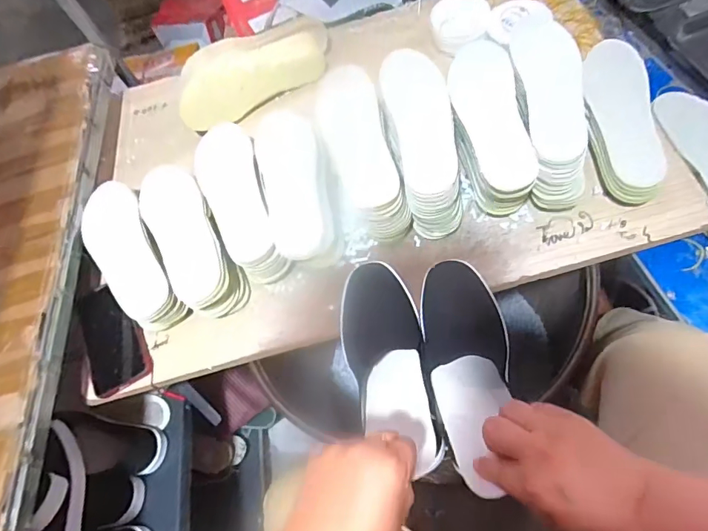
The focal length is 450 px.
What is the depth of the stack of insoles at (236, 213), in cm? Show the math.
Endpoints: (214, 126), (265, 284)
True span ≈ 24.1 cm
Span in the image = sqrt((265 - 214)^2 + (284 - 126)^2) = 166 px
Distance = focal length * true span / span in the image = 450 * 24.1 / 166 = 65.3 cm
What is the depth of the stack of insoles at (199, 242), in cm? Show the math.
Endpoints: (151, 171), (225, 317)
True span ≈ 22.6 cm
Span in the image = sqrt((225 - 151)^2 + (317 - 171)^2) = 164 px
Distance = focal length * true span / span in the image = 450 * 22.6 / 164 = 62.0 cm
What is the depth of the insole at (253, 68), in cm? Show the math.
Endpoints: (180, 95), (327, 51)
True span ≈ 25.6 cm
Span in the image = sqrt((327 - 180)^2 + (95 - 51)^2) = 153 px
Distance = focal length * true span / span in the image = 450 * 25.6 / 153 = 75.3 cm
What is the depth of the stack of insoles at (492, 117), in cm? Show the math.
Endpoints: (468, 43), (513, 212)
True span ≈ 24.0 cm
Span in the image = sqrt((513 - 468)^2 + (212 - 43)^2) = 175 px
Distance = focal length * true span / span in the image = 450 * 24.0 / 175 = 61.7 cm
